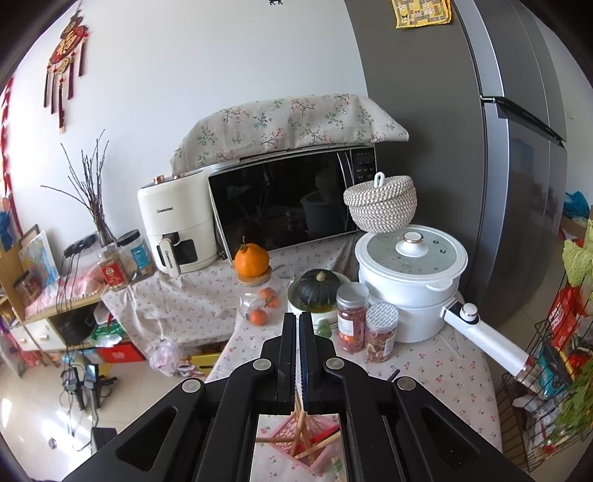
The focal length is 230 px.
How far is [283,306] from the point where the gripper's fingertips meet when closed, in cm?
47.7

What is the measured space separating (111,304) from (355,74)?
129.0 cm

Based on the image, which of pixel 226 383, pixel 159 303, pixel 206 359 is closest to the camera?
pixel 226 383

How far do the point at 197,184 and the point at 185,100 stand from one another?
39.6 cm

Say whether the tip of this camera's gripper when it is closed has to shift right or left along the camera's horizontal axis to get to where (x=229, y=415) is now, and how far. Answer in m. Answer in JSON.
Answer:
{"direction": "left", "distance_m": 0.021}

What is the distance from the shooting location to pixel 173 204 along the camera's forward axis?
556mm

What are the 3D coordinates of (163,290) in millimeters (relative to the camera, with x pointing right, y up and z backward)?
(-433, -95, -639)

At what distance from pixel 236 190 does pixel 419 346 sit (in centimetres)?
55.5

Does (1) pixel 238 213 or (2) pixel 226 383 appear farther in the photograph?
(1) pixel 238 213

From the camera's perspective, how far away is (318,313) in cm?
46.1

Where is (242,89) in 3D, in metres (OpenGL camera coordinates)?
(-0.207, 0.634, -0.651)

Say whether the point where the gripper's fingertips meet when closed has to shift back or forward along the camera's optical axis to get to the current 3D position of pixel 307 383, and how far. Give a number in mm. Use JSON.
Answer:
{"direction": "back", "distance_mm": 57}

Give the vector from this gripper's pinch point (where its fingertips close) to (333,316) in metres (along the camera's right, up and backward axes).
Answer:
(0.069, -0.077, -0.325)

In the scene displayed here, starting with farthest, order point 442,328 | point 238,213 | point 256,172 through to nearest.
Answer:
point 238,213 → point 256,172 → point 442,328

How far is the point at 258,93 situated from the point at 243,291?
2.324 ft

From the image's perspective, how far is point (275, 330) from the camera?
0.531 m

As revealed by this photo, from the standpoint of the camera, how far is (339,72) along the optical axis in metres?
0.674

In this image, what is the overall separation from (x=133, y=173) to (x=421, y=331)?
105.6 centimetres

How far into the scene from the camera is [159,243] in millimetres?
540

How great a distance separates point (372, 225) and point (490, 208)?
1.041 feet

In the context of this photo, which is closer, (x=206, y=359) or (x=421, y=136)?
(x=421, y=136)

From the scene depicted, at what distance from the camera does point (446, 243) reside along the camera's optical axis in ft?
1.346

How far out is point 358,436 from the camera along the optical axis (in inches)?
1.77

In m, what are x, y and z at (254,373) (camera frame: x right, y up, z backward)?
(-0.015, -0.039, -0.072)

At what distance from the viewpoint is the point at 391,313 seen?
36.5 centimetres

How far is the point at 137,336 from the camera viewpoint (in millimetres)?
692

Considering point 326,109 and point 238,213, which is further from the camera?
point 238,213
